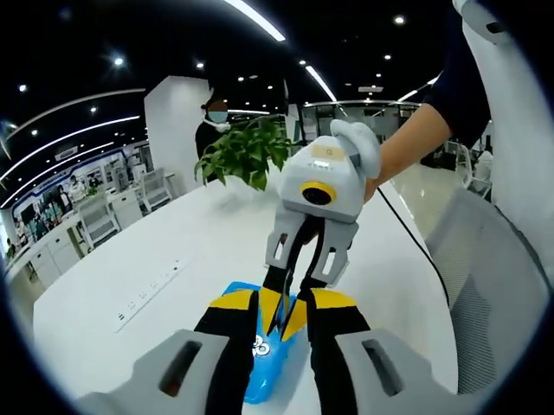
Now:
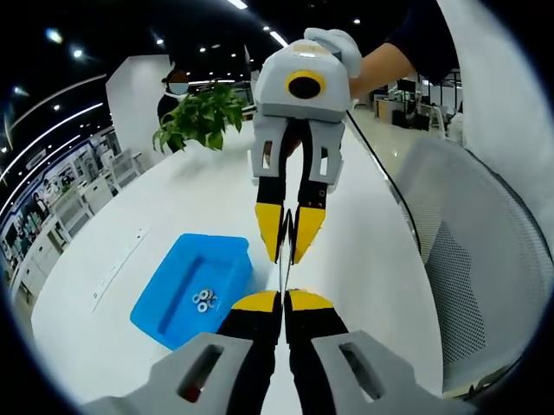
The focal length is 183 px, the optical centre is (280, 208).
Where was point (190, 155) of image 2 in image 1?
[230, 190]
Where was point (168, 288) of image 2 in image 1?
hidden
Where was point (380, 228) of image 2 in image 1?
[416, 284]
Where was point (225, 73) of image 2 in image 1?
[261, 105]
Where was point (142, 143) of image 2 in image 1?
[176, 165]
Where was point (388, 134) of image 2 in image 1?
[416, 174]
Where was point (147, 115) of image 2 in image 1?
[183, 137]
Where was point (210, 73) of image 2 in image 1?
[247, 102]
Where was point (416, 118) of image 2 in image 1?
[444, 157]
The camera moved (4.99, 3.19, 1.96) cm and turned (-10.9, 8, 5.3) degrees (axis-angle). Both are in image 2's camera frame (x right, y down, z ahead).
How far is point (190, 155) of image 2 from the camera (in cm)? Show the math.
Match in image 1: (230, 190)
Lens distortion: too large to triangulate
Estimated depth ≈ 92.6 cm
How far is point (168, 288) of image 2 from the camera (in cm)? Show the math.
Match in image 1: hidden, so can't triangulate
Estimated depth ≈ 20.9 cm
